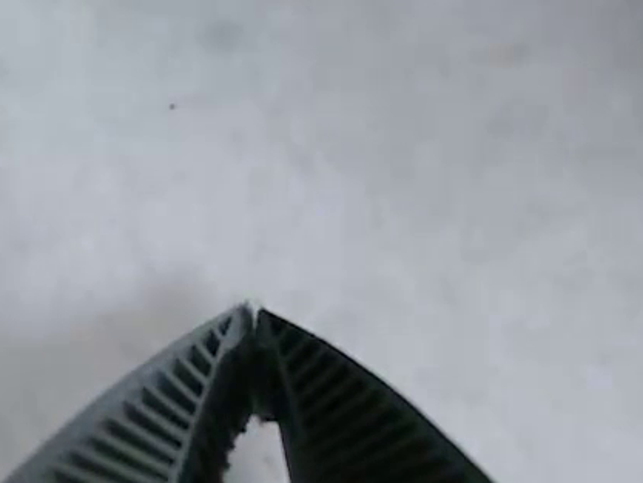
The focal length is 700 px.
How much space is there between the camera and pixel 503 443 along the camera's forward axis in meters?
0.14

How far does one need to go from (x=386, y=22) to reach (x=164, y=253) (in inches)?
2.48

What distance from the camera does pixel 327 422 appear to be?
0.10 m

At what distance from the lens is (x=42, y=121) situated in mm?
136

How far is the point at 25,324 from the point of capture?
13.6 cm

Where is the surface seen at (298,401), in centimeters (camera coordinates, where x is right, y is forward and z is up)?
(-0.4, 10.8, -2.4)

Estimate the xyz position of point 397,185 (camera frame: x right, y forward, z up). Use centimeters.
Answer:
(1.5, 13.6, 1.1)

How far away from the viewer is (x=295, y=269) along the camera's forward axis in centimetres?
13.6

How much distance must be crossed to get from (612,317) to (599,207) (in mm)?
21

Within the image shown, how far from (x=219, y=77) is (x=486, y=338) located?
0.234ft

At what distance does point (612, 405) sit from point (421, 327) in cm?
3.7

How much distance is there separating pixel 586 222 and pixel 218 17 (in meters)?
0.08

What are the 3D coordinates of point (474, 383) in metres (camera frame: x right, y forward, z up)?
(0.028, 0.136, -0.026)

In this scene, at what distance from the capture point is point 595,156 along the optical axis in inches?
5.39

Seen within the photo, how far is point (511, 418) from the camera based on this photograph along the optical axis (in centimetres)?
13.6

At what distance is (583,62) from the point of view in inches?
5.37

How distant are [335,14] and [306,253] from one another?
0.05 m

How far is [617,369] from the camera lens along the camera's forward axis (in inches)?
5.40
